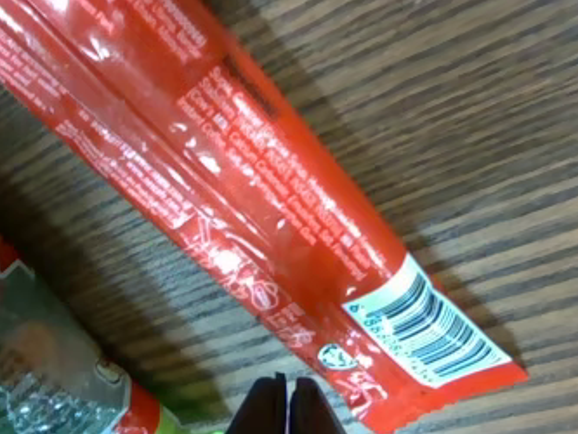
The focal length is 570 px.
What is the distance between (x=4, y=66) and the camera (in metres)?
0.07

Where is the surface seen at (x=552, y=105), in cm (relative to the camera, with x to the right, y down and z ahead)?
(3.7, -1.6, 7.8)

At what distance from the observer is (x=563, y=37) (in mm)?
73

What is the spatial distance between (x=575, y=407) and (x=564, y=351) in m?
0.02

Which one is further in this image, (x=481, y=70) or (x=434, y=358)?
(x=434, y=358)

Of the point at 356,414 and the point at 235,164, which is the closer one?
the point at 235,164

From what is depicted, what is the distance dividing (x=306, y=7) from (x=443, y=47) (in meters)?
0.02

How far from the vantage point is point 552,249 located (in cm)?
9.2

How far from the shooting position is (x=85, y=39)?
7.0cm

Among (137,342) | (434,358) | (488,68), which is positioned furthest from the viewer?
(137,342)

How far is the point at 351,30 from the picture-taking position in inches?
3.01

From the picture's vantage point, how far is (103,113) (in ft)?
0.25

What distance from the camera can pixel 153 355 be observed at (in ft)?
0.41

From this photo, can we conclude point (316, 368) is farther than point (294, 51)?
Yes

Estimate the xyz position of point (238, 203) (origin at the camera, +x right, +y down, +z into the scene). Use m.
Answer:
(-0.007, -0.002, 0.084)

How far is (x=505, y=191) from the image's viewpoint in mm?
87

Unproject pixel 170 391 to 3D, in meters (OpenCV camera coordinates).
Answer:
(-0.027, 0.040, 0.131)

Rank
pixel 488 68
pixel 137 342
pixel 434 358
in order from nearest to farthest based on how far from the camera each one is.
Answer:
pixel 488 68
pixel 434 358
pixel 137 342

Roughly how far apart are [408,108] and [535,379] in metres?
0.06

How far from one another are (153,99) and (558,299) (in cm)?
7.5

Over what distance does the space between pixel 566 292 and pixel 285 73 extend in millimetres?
61

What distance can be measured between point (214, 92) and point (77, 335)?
0.06 m

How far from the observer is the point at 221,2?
7.7 centimetres
